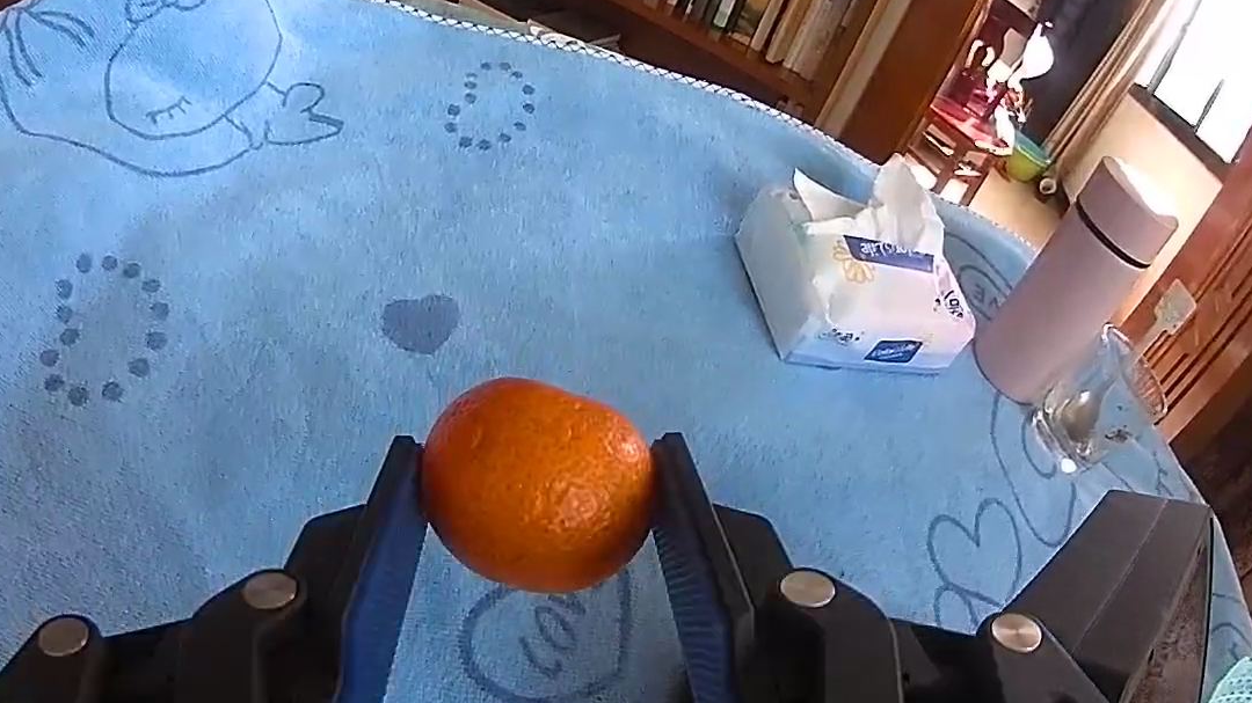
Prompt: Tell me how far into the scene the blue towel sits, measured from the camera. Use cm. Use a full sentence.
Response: The range from the camera to the blue towel is 23.4cm.

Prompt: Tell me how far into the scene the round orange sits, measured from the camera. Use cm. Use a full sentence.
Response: The range from the camera to the round orange is 10.1cm.

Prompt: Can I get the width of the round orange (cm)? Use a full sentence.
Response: For the round orange, the width is 3.7cm.

